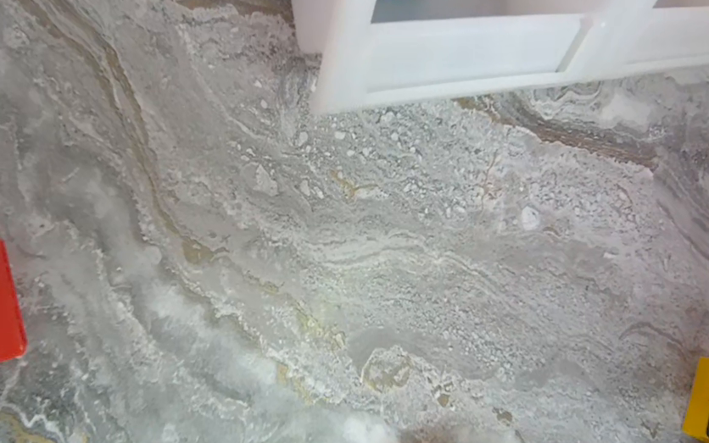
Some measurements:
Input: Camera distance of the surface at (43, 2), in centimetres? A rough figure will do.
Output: 17 cm
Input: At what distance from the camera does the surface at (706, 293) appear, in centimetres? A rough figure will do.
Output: 32 cm
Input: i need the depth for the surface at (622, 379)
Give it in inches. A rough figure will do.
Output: 11 in
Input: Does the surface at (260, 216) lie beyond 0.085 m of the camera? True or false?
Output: True
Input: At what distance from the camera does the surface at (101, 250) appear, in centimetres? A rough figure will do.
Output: 18 cm
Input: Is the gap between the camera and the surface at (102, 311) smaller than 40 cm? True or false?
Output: True
